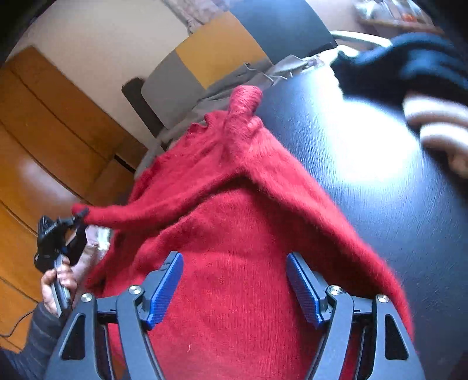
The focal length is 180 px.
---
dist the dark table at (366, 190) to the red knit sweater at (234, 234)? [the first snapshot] About 4.9 inches.
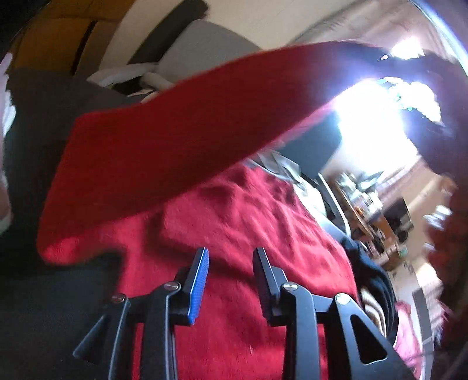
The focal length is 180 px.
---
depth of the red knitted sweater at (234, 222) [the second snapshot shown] About 8.2 inches.
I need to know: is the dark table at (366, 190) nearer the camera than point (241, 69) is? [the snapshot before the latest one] Yes.
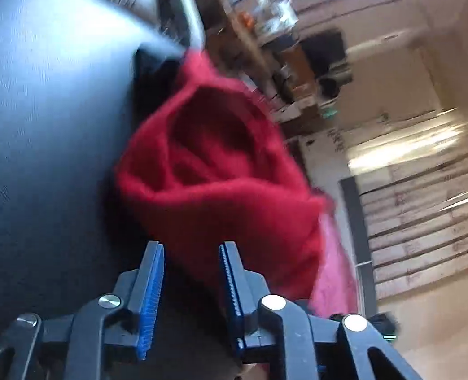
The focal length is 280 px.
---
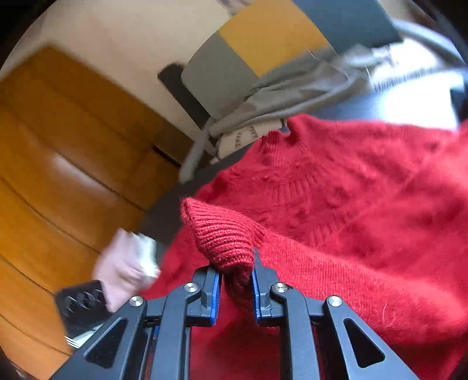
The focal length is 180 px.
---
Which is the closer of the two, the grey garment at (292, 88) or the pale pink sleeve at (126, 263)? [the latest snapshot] The pale pink sleeve.
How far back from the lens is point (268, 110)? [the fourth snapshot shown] About 23.4 inches.
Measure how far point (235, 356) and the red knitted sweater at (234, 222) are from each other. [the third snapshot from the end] About 5.7 inches.
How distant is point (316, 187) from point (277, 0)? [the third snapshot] About 84.3 inches.
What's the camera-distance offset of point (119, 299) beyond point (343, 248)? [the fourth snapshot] About 8.5 inches.
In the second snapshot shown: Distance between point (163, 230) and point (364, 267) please About 22.6 inches.
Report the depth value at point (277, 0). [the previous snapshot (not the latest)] About 49.0 inches.
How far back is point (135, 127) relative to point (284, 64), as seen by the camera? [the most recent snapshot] About 22.4 inches.
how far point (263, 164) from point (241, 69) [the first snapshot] About 29.2 inches.
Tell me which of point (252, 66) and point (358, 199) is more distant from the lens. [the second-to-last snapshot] Point (358, 199).
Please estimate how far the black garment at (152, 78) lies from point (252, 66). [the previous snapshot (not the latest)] About 42.5 inches.
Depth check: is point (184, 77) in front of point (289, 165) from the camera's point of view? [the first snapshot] No.
